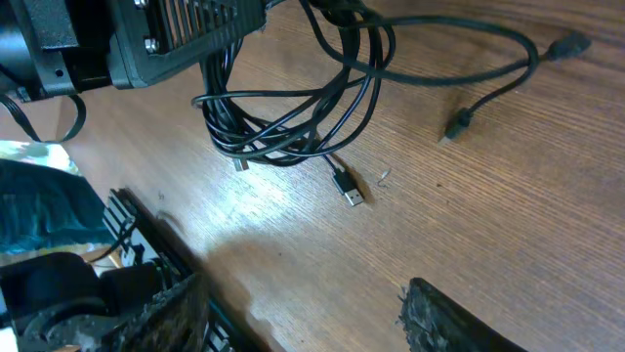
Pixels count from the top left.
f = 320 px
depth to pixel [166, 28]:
16.6 cm.
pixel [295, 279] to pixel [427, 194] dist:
14.9 cm.
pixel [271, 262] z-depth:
32.0 cm.
